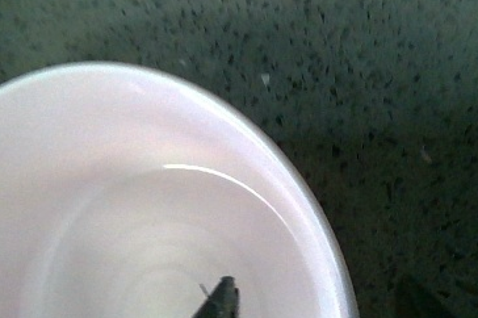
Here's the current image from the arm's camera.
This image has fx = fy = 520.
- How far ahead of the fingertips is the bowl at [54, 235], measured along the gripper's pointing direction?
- Around 40 millimeters forward.
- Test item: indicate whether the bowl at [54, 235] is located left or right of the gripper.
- From what I can see, left.
